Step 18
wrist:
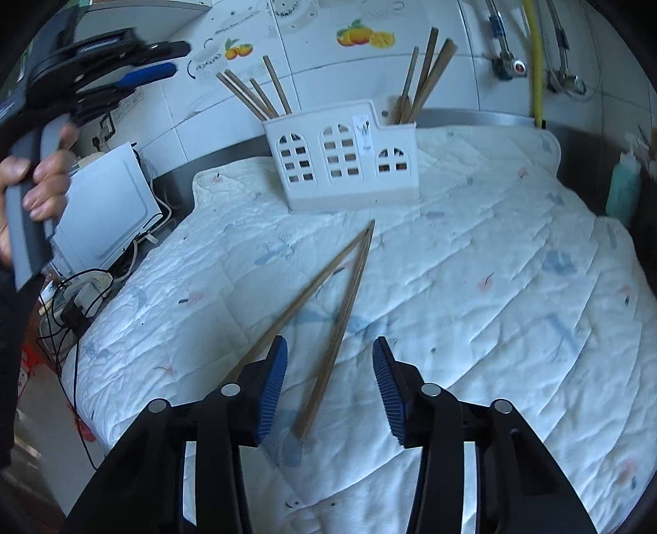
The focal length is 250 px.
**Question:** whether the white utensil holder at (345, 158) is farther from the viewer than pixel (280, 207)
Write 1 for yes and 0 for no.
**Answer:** 0

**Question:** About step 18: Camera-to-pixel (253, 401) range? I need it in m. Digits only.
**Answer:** 0.074

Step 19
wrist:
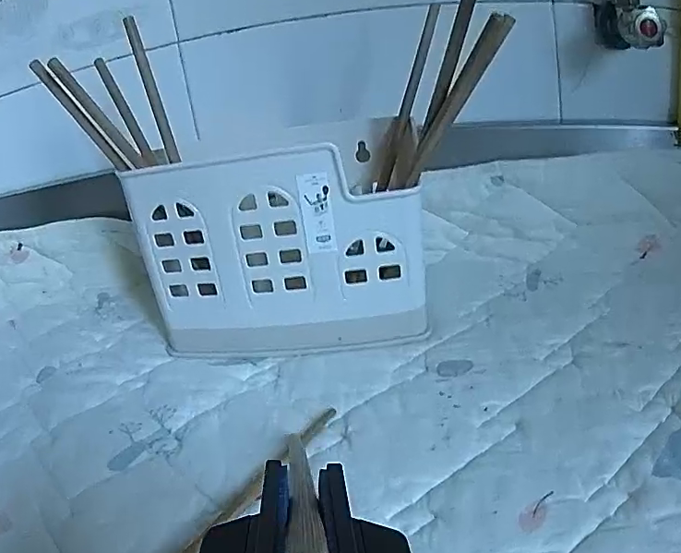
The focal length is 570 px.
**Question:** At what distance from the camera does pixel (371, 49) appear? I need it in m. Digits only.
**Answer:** 0.465

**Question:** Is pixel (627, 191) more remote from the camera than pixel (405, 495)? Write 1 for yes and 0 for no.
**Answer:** 1

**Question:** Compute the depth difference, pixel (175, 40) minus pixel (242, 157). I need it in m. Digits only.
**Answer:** 0.140

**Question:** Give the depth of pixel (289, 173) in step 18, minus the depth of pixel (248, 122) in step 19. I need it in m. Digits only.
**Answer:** -0.181

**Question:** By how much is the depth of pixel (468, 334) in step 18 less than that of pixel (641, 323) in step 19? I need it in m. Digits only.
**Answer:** 0.212

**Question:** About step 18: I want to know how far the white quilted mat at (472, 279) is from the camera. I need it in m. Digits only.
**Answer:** 0.189

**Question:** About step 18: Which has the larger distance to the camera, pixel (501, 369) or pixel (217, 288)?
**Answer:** pixel (217, 288)

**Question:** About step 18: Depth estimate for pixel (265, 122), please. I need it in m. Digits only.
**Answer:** 0.274

